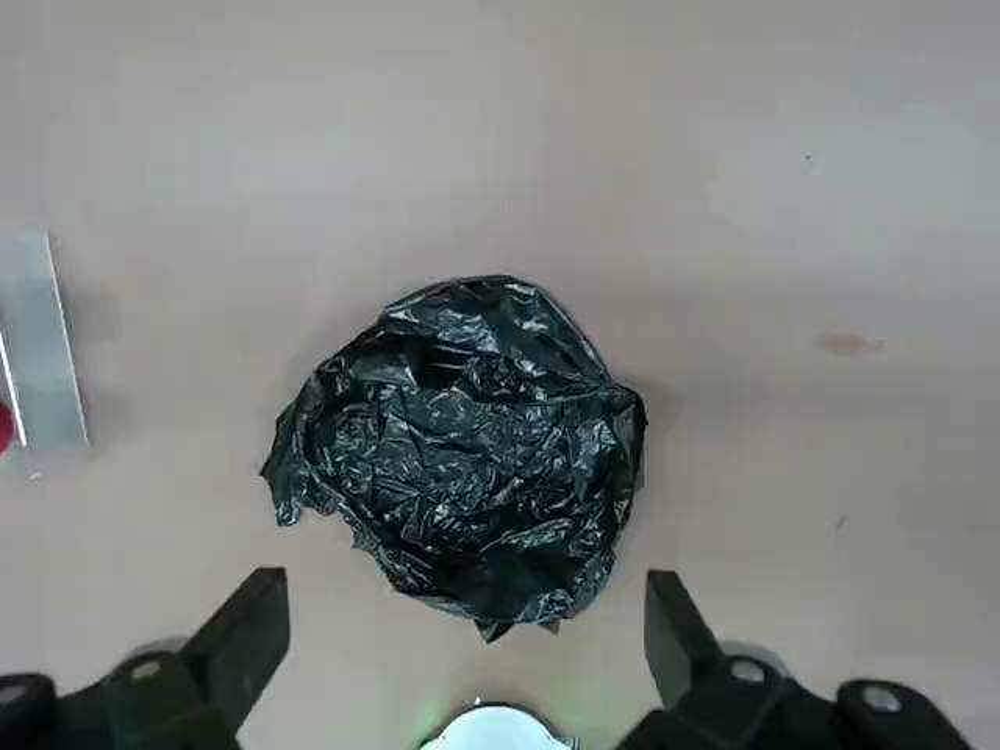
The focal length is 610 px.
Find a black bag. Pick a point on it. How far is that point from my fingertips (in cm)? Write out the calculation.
Where the fingertips would meet: pixel (470, 580), depth ≈ 15.6 cm
Black bag: pixel (466, 433), depth ≈ 63.5 cm
Ahead = object depth - fingertip depth = 63.5 - 15.6 = 47.9 cm
Right of the fingertips ≈ -2.9 cm
Down from the fingertips ≈ 0.2 cm
Distance = sqrt(ahead^2 + right^2 + down^2) = sqrt(47.9^2 + (-2.9)^2 + 0.2^2) = 48.0 cm
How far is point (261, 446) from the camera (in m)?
0.653
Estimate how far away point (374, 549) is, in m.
0.643
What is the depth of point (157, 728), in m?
0.077
